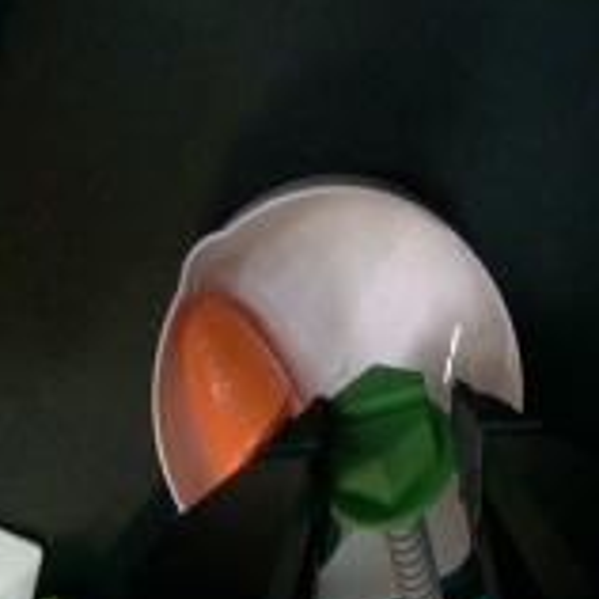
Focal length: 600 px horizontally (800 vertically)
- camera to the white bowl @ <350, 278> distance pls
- 0.223 m
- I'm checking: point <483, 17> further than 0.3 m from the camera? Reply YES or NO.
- NO
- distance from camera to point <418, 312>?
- 0.223 m
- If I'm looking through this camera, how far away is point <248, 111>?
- 0.216 m
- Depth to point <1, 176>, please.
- 0.229 m
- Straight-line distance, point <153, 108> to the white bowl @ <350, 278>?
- 0.083 m
